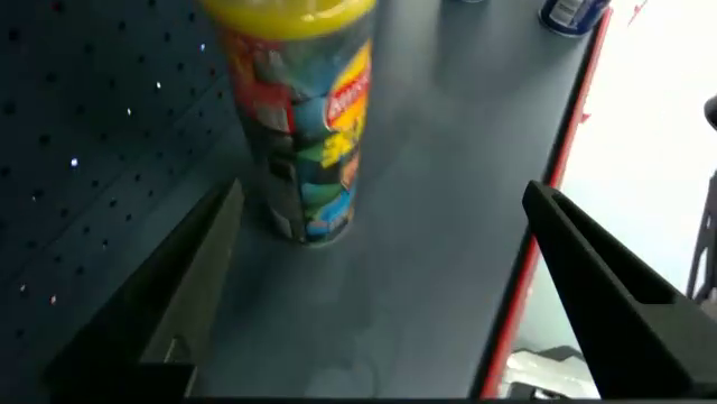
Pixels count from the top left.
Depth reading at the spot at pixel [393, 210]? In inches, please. 12.8
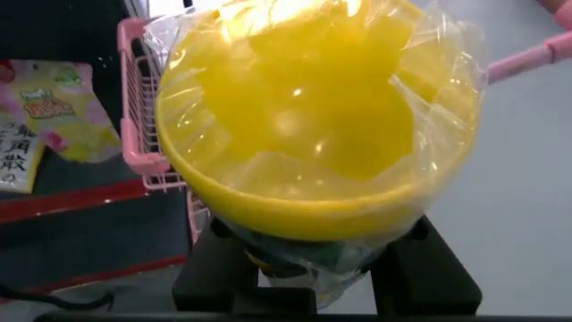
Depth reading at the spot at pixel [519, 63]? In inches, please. 13.4
